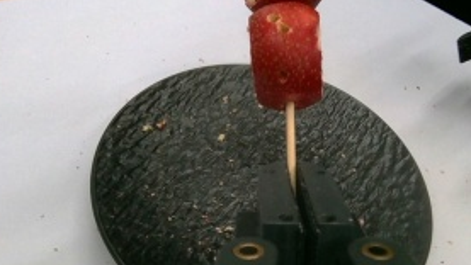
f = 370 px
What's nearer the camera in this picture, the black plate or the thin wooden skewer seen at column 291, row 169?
The thin wooden skewer.
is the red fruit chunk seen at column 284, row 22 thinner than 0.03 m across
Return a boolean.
True
